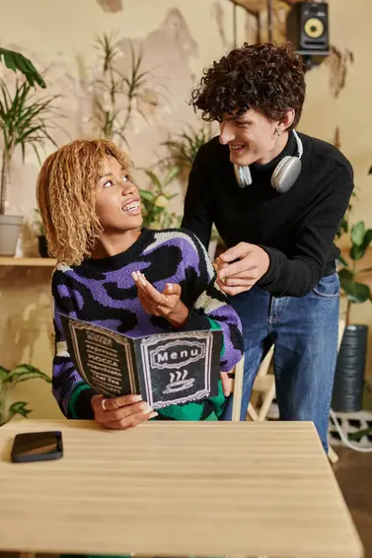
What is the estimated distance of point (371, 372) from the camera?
3.80 metres

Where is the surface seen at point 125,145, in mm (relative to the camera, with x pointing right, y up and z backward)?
(-339, 754, -3313)

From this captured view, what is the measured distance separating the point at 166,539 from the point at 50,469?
0.31 metres

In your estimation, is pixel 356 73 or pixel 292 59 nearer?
pixel 292 59

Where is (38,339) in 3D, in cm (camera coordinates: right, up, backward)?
(-75, -31, -300)

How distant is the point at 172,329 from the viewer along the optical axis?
1335 mm

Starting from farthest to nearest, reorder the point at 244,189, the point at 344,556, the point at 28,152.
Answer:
the point at 28,152
the point at 244,189
the point at 344,556

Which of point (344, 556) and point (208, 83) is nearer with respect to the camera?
point (344, 556)

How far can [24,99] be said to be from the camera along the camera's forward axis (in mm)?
2486

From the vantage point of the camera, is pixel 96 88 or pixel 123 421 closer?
pixel 123 421

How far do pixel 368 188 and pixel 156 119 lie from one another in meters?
1.42

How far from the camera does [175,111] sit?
355 centimetres

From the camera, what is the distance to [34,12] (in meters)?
2.87

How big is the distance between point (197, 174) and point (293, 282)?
49 centimetres

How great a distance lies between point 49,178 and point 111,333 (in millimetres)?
506

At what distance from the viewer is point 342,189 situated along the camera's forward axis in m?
1.55

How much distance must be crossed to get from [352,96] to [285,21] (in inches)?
27.8

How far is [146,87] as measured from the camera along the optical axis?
340 cm

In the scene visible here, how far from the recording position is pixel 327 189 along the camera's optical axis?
1.54 metres

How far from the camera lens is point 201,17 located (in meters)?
3.69

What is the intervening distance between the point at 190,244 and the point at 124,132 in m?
2.04

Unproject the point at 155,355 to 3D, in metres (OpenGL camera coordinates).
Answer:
(-0.05, -0.14, -1.06)

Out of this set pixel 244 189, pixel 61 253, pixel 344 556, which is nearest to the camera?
pixel 344 556
